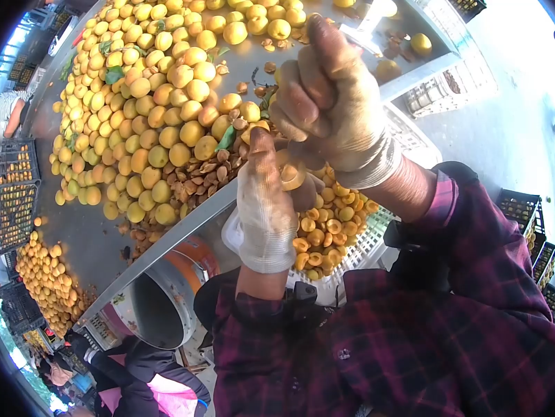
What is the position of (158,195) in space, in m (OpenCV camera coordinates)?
(-0.213, -0.022, 0.339)

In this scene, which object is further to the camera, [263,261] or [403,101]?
[403,101]

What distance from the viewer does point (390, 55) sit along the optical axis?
0.293 meters

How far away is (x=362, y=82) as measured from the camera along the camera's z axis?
0.380 feet

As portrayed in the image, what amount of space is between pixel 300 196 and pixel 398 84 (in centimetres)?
25.0

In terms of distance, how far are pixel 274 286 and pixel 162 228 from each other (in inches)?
10.38

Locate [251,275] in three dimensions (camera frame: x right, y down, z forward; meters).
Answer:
(-0.027, 0.069, 0.212)

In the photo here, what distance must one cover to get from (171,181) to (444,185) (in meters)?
0.395

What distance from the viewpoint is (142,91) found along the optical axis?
0.311 metres

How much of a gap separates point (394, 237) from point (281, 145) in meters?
0.177

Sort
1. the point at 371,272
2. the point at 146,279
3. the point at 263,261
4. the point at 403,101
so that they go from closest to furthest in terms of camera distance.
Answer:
the point at 263,261 → the point at 371,272 → the point at 146,279 → the point at 403,101

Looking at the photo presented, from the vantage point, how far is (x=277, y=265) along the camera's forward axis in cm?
20.5

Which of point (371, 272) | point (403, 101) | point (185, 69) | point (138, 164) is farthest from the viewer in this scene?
point (403, 101)

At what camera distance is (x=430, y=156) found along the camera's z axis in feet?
1.459

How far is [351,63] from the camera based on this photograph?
0.108 meters

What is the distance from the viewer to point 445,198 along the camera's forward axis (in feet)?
0.517

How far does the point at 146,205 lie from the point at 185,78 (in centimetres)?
24.2

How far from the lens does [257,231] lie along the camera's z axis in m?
0.193

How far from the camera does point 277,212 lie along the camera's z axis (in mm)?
188

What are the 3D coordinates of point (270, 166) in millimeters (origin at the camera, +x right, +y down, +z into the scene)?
(-6, -37, 184)

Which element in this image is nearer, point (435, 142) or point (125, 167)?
point (125, 167)

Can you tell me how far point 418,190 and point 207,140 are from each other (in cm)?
29.2

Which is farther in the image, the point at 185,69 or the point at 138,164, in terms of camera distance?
the point at 138,164
